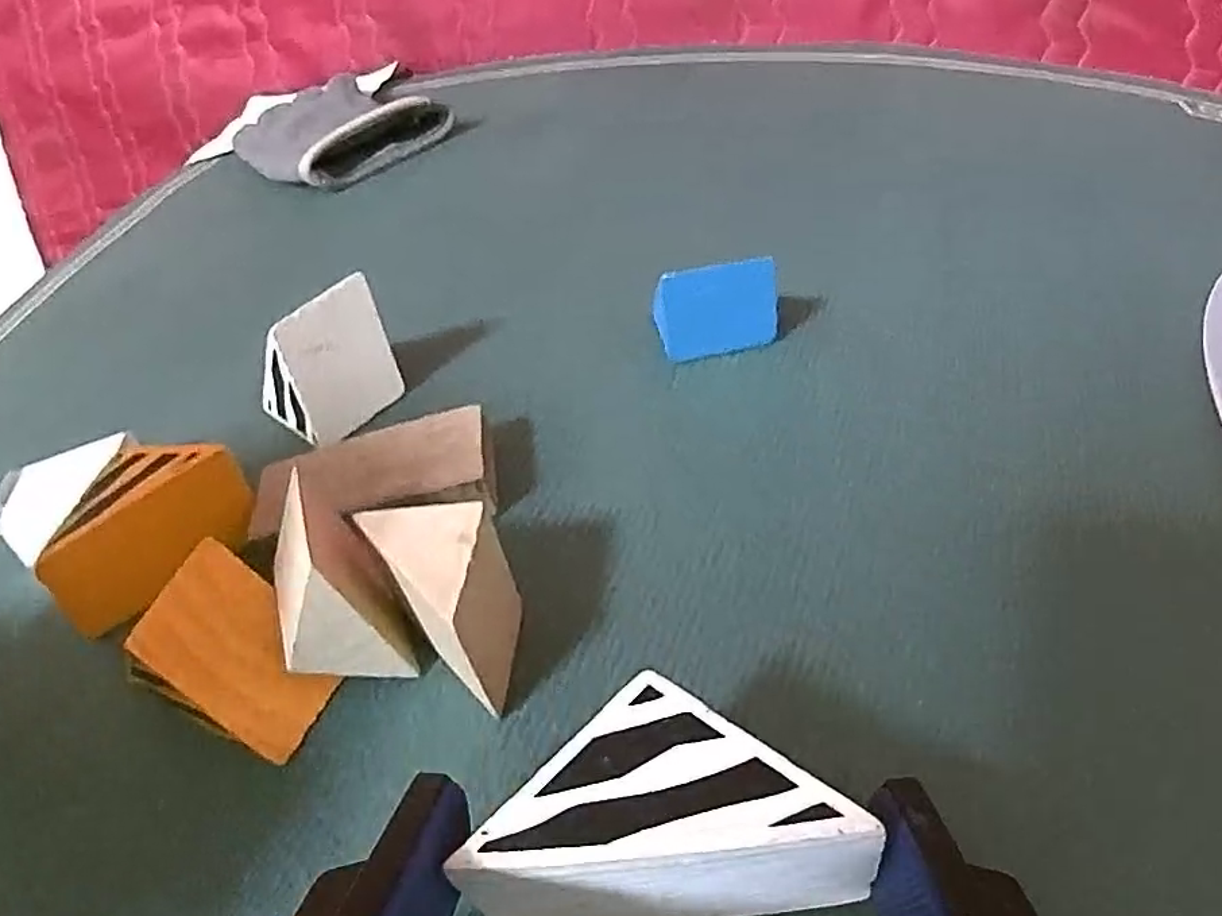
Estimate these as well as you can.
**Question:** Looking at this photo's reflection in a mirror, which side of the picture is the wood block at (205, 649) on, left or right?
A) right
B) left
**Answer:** A

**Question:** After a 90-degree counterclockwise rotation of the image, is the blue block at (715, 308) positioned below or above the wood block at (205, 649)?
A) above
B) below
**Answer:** A

